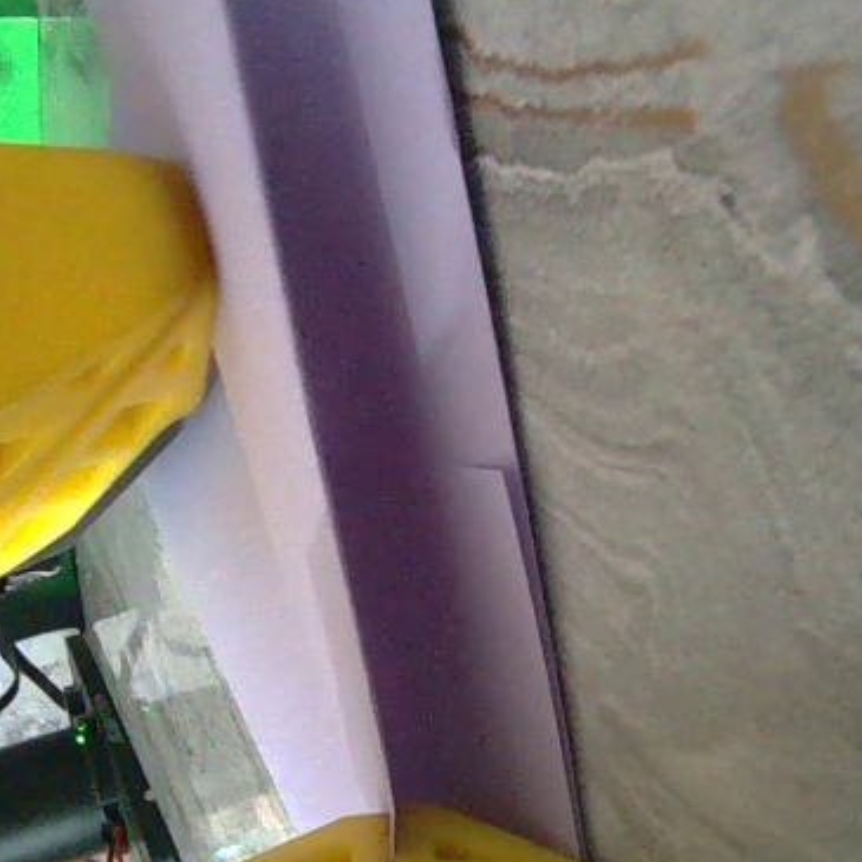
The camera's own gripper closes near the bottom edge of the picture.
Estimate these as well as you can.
The small green block at <12, 34> sits on which side of the fingers, left or right? -> left
Ignoring left-right and up-down, how far ahead of the fingers along the gripper's pointing direction is the small green block at <12, 34>? -> approximately 7.4in
